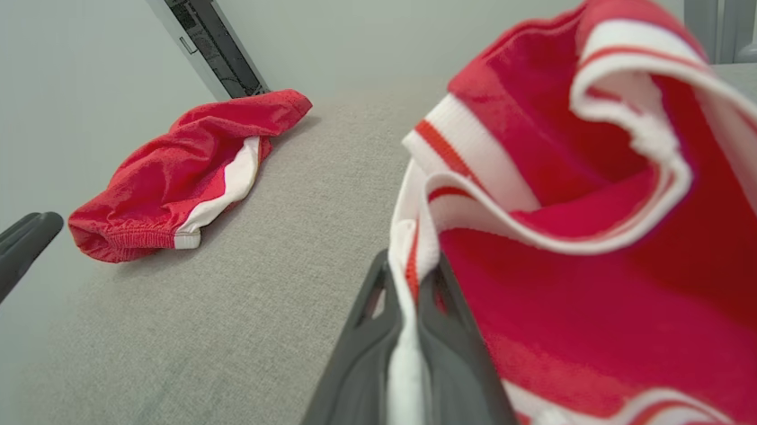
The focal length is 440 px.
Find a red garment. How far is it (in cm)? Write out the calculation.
Location: (187, 175)
Opposite edges: (103, 261), (272, 92)
Size in the image = √((272 − 103)² + (261 − 92)²) = 239 px
Real size ≈ 24.2 cm
Distance from the camera = focal length × real size ÷ size in the image = 440 × 24.2 ÷ 239 = 44.6 cm
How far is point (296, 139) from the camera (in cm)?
51.0
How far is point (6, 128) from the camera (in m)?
0.691
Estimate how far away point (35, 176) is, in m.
0.732
